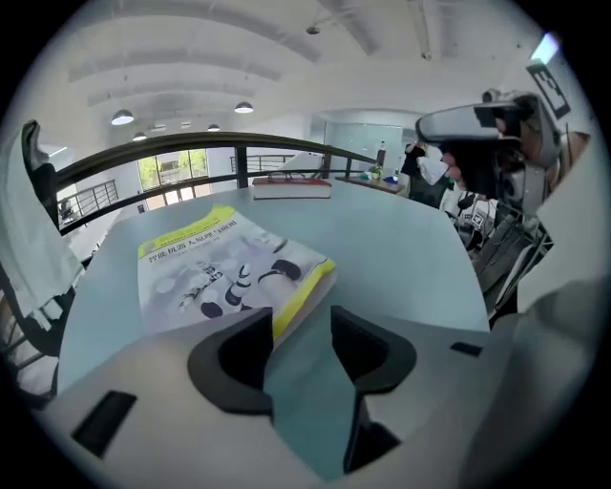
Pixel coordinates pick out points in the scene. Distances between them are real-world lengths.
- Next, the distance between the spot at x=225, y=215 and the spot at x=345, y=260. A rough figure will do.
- 9 inches
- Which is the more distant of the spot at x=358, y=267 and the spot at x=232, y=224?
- the spot at x=232, y=224
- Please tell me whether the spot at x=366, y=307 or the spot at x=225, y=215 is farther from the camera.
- the spot at x=225, y=215
